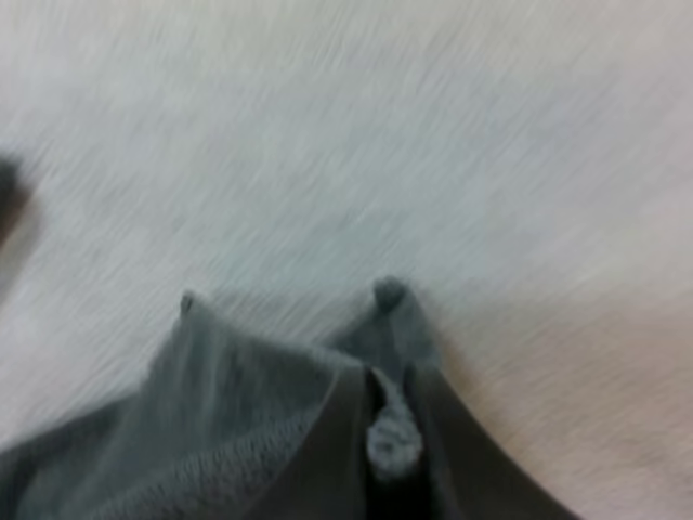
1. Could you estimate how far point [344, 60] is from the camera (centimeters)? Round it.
38 centimeters
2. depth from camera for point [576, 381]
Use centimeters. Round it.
29 centimeters
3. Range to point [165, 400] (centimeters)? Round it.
34 centimeters
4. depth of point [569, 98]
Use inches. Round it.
13 inches
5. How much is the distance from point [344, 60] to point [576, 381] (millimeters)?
216 millimeters
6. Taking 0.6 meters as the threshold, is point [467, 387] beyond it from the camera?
nope
